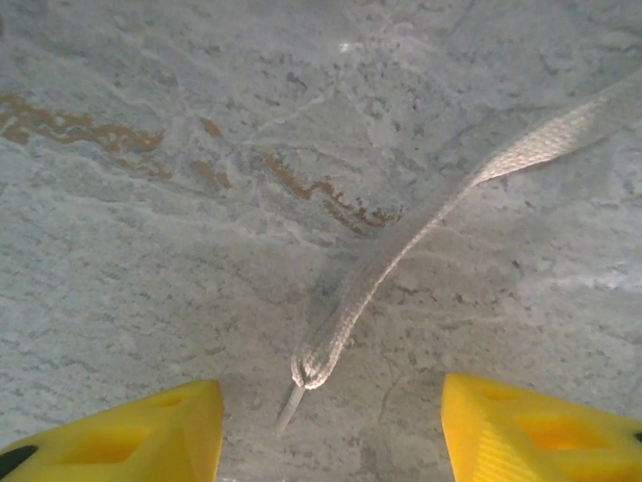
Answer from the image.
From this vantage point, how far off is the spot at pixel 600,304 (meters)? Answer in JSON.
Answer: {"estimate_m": 0.088}
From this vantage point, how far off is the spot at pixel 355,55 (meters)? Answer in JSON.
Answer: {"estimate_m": 0.077}
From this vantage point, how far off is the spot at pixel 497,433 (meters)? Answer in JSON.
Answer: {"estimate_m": 0.064}
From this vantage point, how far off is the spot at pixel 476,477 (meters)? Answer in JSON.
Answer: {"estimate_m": 0.073}
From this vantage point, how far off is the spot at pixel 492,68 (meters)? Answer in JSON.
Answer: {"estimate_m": 0.075}
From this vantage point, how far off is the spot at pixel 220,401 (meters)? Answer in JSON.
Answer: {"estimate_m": 0.090}
